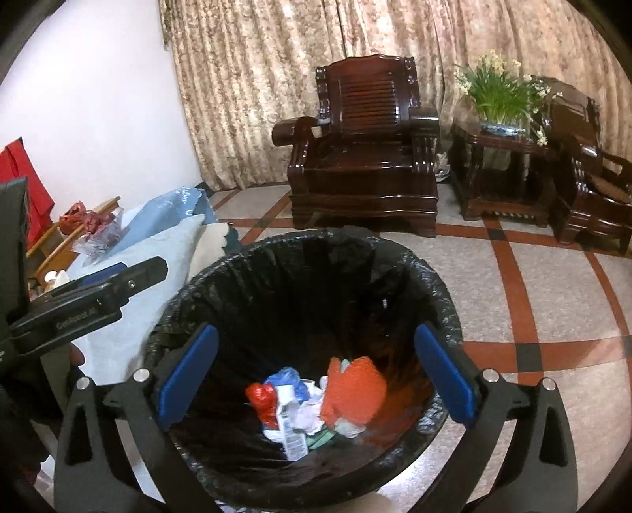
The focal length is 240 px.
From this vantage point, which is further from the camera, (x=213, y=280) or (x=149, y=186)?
(x=149, y=186)

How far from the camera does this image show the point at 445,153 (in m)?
1.436

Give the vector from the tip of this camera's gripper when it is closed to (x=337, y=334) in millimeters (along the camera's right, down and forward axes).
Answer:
(33, 90, 262)

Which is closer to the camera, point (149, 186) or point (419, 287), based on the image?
point (419, 287)

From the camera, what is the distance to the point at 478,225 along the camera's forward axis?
1.107 metres

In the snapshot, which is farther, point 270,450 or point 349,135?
point 349,135

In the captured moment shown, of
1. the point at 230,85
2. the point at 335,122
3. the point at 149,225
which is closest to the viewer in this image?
the point at 149,225

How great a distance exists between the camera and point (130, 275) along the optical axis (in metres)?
0.124

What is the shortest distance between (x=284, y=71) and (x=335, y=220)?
1366mm

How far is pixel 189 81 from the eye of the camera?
1.699 meters

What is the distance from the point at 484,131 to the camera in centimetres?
93.8

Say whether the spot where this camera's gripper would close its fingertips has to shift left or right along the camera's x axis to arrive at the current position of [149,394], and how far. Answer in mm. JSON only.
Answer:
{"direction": "left", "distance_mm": 61}

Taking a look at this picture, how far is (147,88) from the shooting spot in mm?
1440

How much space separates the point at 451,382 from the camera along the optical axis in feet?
0.251

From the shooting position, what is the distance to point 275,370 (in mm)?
391

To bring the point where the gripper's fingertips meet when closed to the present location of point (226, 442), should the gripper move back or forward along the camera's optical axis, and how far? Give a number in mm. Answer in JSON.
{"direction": "forward", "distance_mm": 68}

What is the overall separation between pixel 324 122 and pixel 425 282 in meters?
1.576

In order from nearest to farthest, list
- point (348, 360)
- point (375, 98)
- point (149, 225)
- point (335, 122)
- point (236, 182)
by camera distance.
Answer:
point (348, 360) < point (149, 225) < point (375, 98) < point (335, 122) < point (236, 182)

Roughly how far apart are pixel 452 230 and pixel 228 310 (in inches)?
45.70

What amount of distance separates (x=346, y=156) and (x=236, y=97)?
1343mm

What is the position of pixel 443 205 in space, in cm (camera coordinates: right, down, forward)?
(78.2, -33.0, 132.9)

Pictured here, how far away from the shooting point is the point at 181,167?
6.869ft

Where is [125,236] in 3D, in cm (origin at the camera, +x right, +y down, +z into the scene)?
(-68.1, -7.7, 65.7)

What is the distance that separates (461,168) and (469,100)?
1.666 ft

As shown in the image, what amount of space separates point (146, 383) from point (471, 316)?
0.891 m

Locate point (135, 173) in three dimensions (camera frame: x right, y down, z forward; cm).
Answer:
(-160.6, -75.1, 159.8)

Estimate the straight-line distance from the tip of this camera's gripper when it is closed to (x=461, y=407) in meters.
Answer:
0.085
